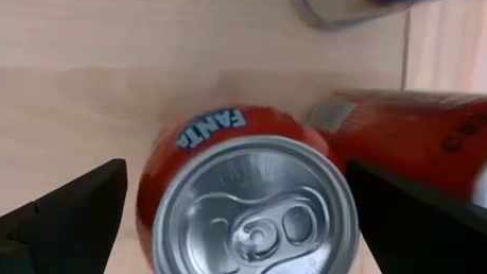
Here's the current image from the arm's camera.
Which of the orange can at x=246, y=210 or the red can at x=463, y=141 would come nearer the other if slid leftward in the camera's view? The red can
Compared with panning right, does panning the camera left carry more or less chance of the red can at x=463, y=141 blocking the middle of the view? Less
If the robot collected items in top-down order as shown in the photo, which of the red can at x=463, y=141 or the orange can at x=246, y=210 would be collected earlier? The red can
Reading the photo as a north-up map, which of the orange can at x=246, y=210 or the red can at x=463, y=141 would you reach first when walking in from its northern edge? The red can
